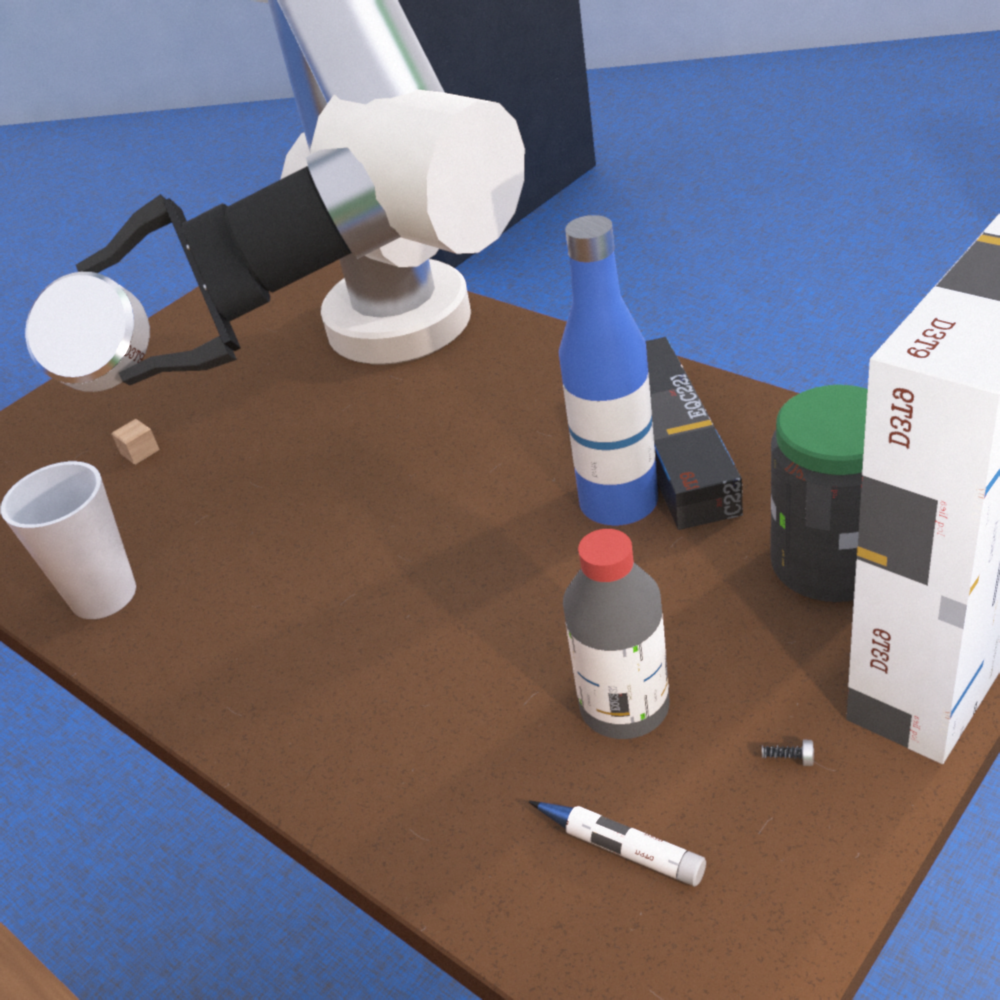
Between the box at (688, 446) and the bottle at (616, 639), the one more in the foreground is the bottle.
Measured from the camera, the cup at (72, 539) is 833 millimeters away.
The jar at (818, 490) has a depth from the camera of 731 millimeters.
